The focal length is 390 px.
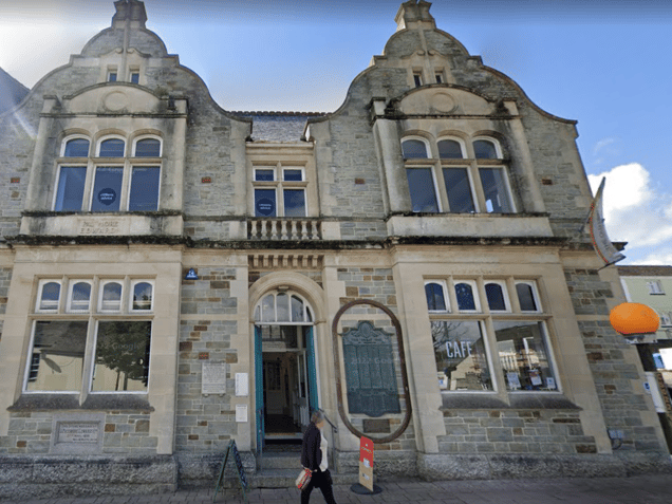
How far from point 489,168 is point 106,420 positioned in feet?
37.1

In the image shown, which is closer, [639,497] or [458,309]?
[639,497]

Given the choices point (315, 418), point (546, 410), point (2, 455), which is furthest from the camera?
point (546, 410)

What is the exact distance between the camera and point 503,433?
8.66 meters

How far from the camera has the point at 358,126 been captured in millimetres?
11266

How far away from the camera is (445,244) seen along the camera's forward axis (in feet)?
32.3

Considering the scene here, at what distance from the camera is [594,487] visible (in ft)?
25.4

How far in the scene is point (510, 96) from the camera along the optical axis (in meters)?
12.3

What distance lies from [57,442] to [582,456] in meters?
10.8

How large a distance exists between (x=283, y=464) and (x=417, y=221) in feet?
21.1

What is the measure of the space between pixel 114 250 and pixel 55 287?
1.58m

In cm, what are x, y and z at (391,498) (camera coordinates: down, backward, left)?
(438, -711, -98)

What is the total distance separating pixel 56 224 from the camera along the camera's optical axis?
29.4 ft

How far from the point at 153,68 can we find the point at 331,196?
6.50 metres

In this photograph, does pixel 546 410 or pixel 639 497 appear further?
pixel 546 410

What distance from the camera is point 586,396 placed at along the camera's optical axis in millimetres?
9129

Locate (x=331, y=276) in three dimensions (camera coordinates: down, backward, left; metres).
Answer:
(0.59, -9.57, 0.13)

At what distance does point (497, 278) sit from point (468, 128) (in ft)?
14.4

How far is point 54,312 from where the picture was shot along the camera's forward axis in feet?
28.0

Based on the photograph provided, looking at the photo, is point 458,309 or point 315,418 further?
point 458,309

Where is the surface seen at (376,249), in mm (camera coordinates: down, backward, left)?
(-55, -9917, -1000)

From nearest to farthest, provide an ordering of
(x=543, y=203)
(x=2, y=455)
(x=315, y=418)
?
(x=315, y=418)
(x=2, y=455)
(x=543, y=203)

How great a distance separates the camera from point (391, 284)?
979cm
